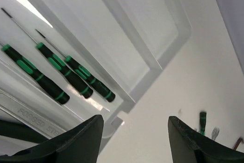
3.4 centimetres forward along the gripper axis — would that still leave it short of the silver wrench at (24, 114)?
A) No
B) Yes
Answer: B) Yes
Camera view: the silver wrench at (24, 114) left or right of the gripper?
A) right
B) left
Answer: B) left
